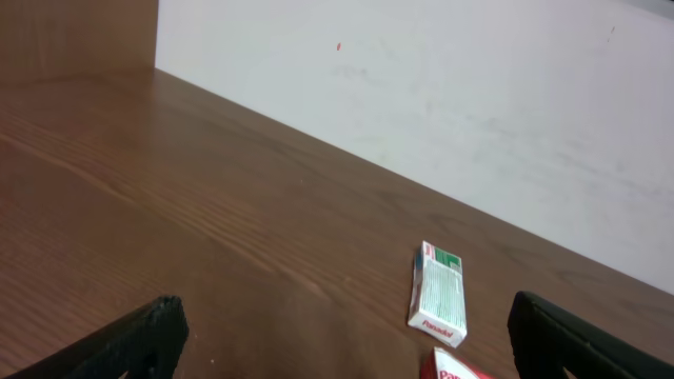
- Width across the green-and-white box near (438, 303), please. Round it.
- 5 cm
